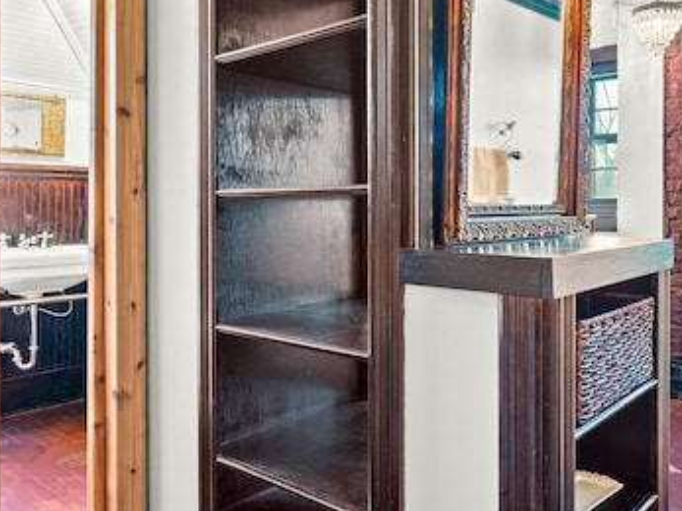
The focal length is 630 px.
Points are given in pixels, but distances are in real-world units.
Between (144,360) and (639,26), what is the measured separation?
3.10 m

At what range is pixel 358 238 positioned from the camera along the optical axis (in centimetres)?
225

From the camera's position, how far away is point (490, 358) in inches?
47.8

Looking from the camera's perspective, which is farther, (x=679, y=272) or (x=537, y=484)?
(x=679, y=272)

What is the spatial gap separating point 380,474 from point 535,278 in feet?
1.87

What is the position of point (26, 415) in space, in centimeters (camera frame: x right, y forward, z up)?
(-174, 357, -88)

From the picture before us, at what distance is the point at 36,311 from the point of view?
3.37 meters

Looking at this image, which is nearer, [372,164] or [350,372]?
[372,164]

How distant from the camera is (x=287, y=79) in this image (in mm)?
1935

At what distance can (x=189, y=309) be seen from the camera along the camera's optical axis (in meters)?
1.83

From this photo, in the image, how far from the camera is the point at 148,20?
6.35 ft

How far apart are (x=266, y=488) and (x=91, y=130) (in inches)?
48.1

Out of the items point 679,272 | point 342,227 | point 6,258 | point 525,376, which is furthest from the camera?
point 679,272

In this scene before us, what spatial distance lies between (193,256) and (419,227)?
0.77 metres

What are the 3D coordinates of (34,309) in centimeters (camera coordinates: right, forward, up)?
(-159, 333, -27)

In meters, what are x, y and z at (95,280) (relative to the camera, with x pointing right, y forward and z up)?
(-0.75, 1.94, -0.07)

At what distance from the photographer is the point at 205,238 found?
174 centimetres

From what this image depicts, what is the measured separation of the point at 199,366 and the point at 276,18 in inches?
42.2

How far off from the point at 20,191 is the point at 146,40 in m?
2.06

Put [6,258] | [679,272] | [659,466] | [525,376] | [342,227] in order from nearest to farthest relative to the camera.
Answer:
1. [525,376]
2. [659,466]
3. [342,227]
4. [6,258]
5. [679,272]

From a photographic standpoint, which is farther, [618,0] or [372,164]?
[618,0]

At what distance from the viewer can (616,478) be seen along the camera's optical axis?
1.76 m

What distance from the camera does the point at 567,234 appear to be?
1765 millimetres
